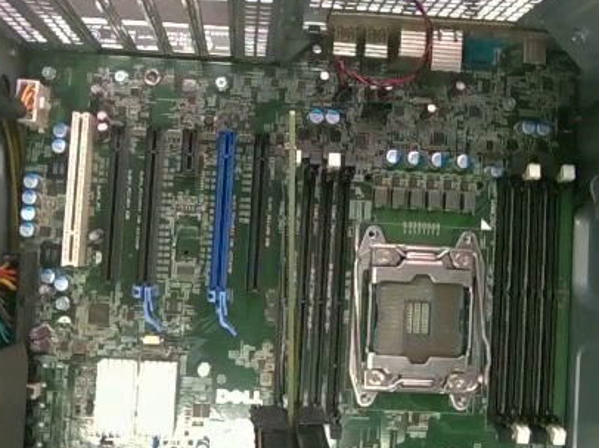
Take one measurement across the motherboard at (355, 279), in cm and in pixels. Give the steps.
True size ≈ 30.5 cm
Edge pixels: (39, 285), (569, 276)
Size in pixels = √((569 - 39)² + (285 - 276)²) = 530 px
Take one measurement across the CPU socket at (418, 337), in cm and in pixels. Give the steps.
True size ≈ 8.2 cm
Edge pixels: (417, 391), (421, 247)
Size in pixels = √((421 - 417)² + (391 - 247)²) = 144 px
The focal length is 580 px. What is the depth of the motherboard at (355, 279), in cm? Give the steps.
Depth = focal length × true size / size in pixels = 580 × 30.5 / 530 = 33.4 cm
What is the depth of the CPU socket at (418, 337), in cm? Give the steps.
Depth = focal length × true size / size in pixels = 580 × 8.2 / 144 = 33.0 cm
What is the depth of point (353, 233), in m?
0.336
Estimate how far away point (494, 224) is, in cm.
34.0
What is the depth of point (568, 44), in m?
0.292
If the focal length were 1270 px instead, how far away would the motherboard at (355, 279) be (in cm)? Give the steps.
Depth = focal length × true size / size in pixels = 1270 × 30.5 / 530 = 73.1 cm
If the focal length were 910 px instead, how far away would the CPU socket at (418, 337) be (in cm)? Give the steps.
Depth = focal length × true size / size in pixels = 910 × 8.2 / 144 = 51.8 cm
